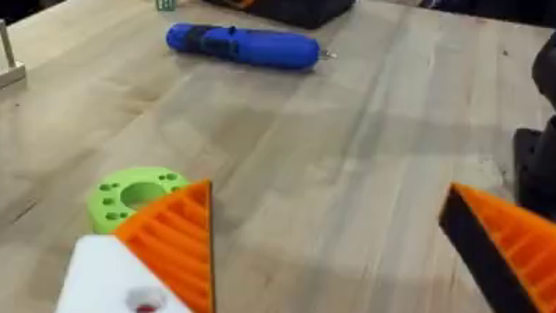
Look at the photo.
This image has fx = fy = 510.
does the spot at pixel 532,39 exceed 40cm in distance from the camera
yes
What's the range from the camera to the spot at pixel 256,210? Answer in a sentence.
Its depth is about 43.7cm.
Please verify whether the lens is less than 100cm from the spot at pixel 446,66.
yes
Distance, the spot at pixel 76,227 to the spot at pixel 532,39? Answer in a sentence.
It comes to 73.7cm.
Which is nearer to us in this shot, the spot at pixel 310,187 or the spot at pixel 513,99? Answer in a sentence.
It looks like the spot at pixel 310,187 is nearer.
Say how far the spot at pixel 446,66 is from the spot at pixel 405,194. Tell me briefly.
Around 31.4cm, point to point.
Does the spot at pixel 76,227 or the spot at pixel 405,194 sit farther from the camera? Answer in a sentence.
The farther one is the spot at pixel 405,194.
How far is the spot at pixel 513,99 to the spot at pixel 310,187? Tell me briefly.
approx 32.6cm
